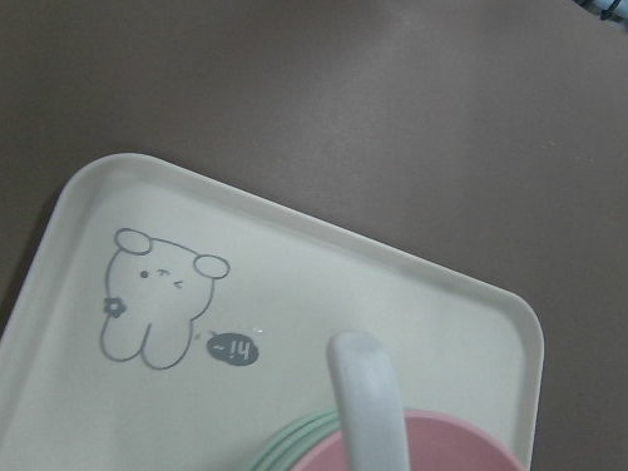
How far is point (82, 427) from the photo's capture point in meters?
0.273

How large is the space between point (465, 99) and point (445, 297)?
14.4cm

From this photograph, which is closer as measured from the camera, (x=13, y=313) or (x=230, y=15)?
(x=13, y=313)

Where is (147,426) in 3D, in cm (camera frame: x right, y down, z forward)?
(-8.0, 9.2, 28.5)

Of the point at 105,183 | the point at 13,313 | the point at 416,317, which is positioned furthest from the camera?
the point at 416,317

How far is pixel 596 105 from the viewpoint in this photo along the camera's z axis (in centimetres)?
47.0

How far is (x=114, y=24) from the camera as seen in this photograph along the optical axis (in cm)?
31.7

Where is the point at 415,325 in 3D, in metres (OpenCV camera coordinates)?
(0.063, 0.056, 0.358)

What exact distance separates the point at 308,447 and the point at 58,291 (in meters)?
0.142

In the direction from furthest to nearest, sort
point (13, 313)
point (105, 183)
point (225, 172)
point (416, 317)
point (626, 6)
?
point (626, 6) → point (416, 317) → point (225, 172) → point (105, 183) → point (13, 313)

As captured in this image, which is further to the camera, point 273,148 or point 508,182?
point 508,182

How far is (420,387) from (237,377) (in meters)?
0.115

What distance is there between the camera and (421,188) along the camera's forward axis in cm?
38.1

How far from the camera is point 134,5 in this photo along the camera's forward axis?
32.4 centimetres

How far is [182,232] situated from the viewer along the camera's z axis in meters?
0.310

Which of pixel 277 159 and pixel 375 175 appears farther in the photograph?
pixel 375 175

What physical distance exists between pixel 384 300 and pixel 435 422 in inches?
4.86

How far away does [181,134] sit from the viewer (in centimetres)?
32.1

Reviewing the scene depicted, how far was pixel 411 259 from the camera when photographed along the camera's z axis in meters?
0.358

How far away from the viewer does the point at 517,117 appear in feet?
1.409

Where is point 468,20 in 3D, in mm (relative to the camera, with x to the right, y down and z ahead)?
(114, -159, 426)

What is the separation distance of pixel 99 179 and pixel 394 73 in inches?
7.98

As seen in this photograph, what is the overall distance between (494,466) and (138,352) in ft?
0.570
